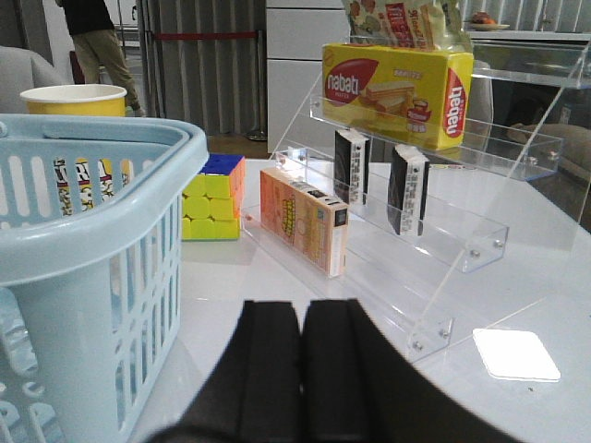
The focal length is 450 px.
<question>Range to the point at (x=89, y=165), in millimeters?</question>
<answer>The point at (x=89, y=165) lies at roughly 380 millimeters from the camera.</answer>
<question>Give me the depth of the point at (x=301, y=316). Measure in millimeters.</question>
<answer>The point at (x=301, y=316) is at a depth of 440 millimeters.</answer>
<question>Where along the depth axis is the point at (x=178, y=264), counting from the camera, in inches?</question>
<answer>In this image, the depth of the point at (x=178, y=264) is roughly 14.7 inches.</answer>
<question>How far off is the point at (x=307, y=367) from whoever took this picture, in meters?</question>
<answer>The distance between the lens and the point at (x=307, y=367) is 0.090 meters.</answer>
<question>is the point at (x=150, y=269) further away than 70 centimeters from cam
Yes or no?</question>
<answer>No.</answer>
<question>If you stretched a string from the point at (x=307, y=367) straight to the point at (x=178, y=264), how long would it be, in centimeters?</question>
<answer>The distance from the point at (x=307, y=367) to the point at (x=178, y=264) is 29.9 centimeters.</answer>
